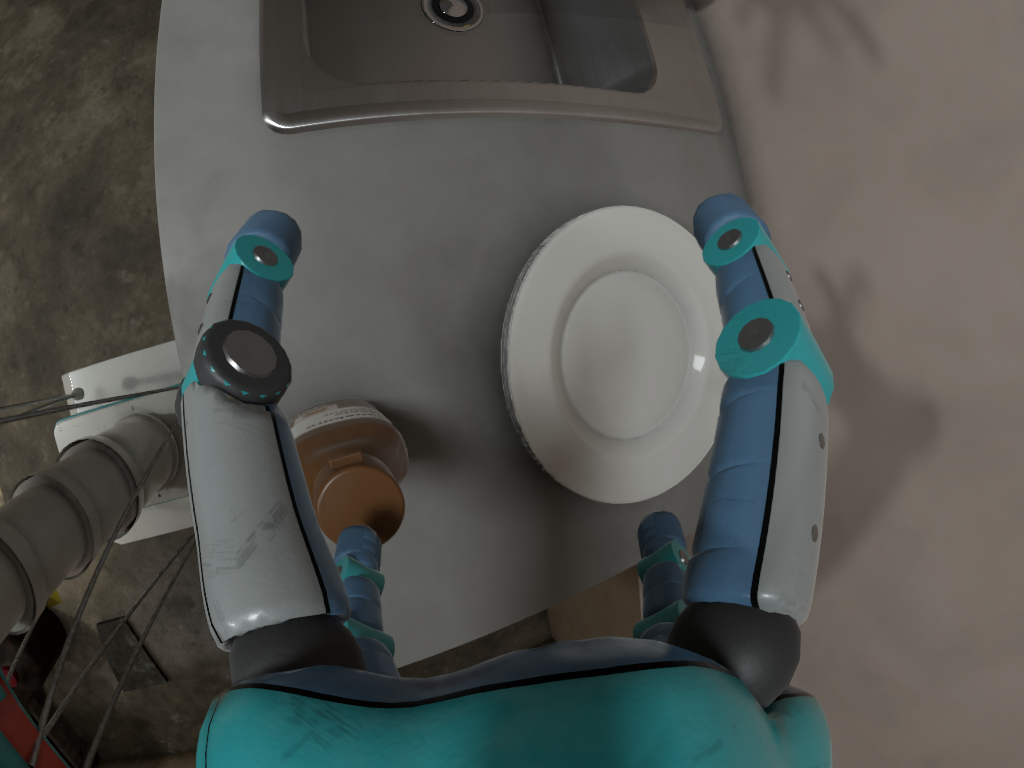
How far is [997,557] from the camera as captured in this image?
283 millimetres

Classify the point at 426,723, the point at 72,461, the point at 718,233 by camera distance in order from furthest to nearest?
the point at 72,461 > the point at 718,233 > the point at 426,723

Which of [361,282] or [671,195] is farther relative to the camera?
[671,195]

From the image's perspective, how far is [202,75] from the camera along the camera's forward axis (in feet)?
0.849

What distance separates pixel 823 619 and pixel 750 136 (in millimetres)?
668

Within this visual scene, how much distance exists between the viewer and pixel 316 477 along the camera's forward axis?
190mm

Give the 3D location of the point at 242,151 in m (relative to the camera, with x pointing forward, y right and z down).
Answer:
(0.285, -0.202, -0.175)

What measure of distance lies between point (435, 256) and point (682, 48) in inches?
16.64

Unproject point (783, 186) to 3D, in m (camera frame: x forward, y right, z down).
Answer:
(0.463, 0.323, -0.235)

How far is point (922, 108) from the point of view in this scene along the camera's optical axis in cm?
27.6

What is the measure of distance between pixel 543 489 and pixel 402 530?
0.431 ft

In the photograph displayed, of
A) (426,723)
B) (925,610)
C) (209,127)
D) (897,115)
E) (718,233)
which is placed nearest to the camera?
(426,723)

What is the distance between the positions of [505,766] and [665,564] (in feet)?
0.385

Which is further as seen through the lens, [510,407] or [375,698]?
[510,407]

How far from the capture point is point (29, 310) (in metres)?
0.780

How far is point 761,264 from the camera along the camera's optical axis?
70 millimetres

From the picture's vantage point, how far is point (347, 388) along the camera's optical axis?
1.111 feet

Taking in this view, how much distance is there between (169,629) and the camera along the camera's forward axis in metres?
1.001

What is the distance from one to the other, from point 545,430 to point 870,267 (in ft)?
1.286

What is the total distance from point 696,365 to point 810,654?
20.62 inches

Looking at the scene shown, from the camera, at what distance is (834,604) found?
0.502 m

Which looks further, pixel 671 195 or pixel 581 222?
pixel 671 195

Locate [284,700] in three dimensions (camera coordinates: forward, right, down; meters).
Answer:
(0.031, -0.019, 0.027)
